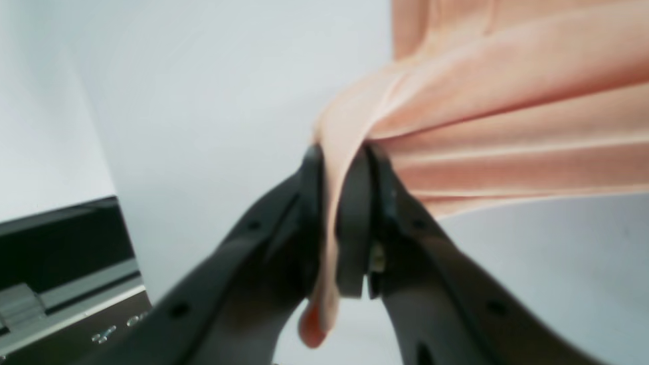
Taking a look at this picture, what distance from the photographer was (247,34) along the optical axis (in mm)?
246

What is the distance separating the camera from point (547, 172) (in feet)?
0.461

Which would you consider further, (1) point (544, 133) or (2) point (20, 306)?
(2) point (20, 306)

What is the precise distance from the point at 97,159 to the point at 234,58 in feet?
1.226

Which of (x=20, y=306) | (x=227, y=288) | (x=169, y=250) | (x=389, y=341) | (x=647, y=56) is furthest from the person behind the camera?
(x=20, y=306)

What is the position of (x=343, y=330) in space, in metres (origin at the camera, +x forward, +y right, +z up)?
(0.254, 0.014, -0.105)

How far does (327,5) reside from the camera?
8.07 inches

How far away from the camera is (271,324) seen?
85 mm

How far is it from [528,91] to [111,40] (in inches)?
13.83

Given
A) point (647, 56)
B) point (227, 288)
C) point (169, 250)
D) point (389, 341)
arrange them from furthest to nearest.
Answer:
1. point (169, 250)
2. point (389, 341)
3. point (647, 56)
4. point (227, 288)

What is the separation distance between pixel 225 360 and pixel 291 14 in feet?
0.676

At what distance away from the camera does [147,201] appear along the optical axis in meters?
0.362

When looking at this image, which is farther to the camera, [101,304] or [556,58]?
[101,304]

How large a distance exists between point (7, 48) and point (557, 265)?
58.4 cm

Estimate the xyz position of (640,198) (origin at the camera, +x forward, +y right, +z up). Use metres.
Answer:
(0.132, 0.122, -0.006)

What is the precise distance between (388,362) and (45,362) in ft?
2.971

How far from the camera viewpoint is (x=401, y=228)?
0.274 ft

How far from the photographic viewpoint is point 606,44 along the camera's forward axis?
0.119 m

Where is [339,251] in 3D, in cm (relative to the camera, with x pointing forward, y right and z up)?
(9.5, 0.4, -1.8)

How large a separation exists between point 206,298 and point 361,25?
172 millimetres

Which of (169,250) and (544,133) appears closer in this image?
(544,133)

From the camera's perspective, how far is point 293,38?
8.83 inches

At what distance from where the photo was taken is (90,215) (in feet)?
3.403
